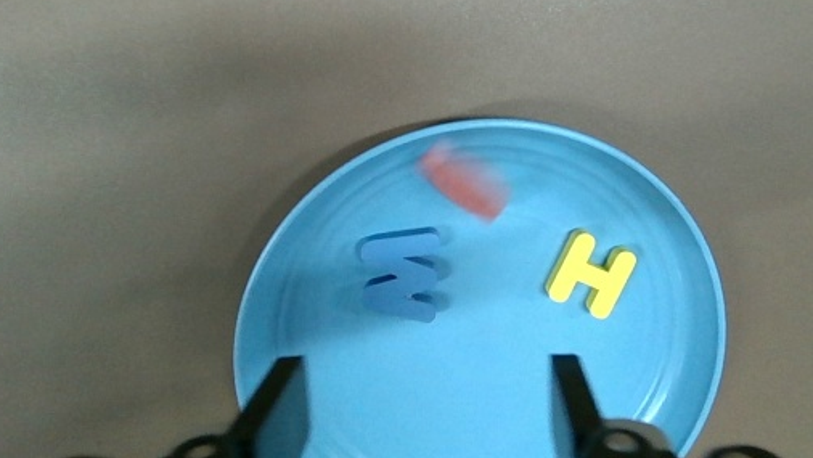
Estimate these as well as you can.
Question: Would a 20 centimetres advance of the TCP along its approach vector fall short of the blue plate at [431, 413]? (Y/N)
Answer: N

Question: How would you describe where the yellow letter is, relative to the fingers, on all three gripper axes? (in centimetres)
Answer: 5.5 centimetres to the right, 0.0 centimetres up and 9.4 centimetres forward, gripper frame.

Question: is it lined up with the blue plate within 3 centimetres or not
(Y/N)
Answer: N

